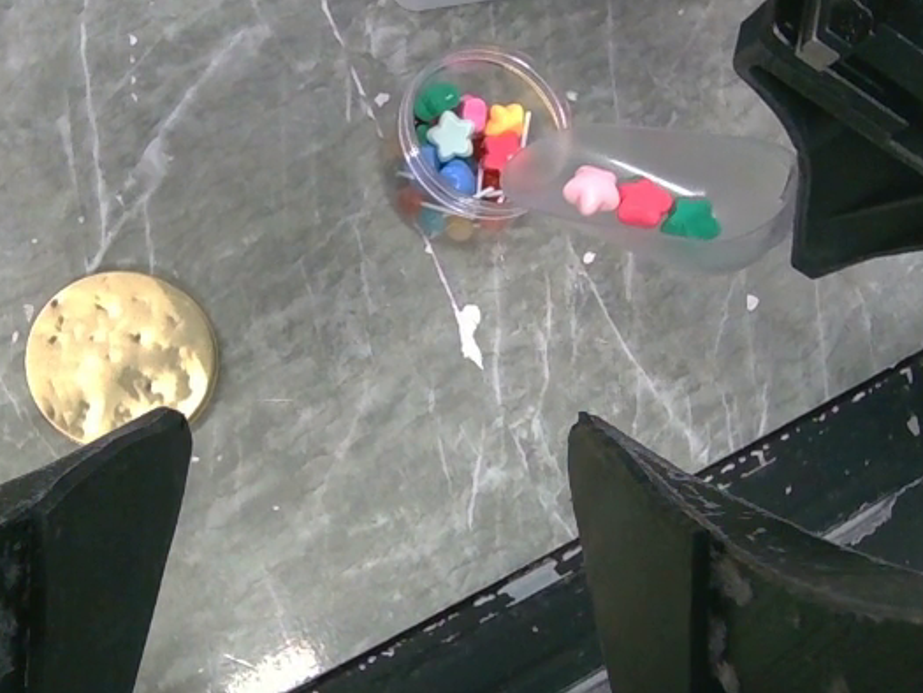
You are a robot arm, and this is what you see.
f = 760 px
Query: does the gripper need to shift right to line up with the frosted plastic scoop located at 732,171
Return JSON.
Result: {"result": true}
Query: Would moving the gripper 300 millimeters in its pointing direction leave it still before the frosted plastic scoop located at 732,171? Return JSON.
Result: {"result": false}
